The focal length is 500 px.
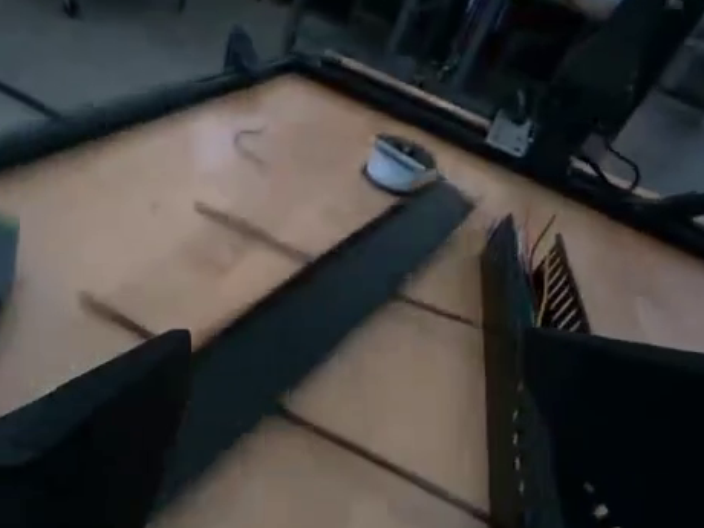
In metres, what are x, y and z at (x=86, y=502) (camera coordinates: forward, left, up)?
(0.061, 0.034, -0.031)

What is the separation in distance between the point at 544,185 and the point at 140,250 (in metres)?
0.523

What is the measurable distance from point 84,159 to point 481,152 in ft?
1.566

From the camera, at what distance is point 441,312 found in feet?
1.170

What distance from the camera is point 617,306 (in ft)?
1.524

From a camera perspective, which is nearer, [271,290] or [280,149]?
[271,290]

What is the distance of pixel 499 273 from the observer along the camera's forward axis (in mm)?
378

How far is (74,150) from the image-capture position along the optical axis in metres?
0.368

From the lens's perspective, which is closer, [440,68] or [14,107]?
[14,107]

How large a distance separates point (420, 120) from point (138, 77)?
88.80 inches

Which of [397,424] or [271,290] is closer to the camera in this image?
[397,424]

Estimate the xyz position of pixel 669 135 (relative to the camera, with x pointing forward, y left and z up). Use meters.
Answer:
(4.338, -2.665, 1.084)

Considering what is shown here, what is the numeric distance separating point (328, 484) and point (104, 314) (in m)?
0.146

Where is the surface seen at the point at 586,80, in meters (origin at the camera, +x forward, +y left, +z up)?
(0.590, -0.270, 0.213)

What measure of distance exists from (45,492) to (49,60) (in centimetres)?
281.6

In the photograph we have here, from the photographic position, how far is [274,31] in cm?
383.0

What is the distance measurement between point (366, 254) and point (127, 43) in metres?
2.992

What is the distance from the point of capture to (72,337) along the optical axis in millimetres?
240

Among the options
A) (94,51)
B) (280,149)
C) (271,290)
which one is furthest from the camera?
(94,51)

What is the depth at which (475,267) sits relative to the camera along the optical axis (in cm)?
43.1

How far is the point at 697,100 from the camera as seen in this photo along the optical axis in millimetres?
4644

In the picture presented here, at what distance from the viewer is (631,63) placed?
575 millimetres

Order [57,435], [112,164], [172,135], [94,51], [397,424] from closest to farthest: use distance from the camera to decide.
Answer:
[57,435], [397,424], [112,164], [172,135], [94,51]
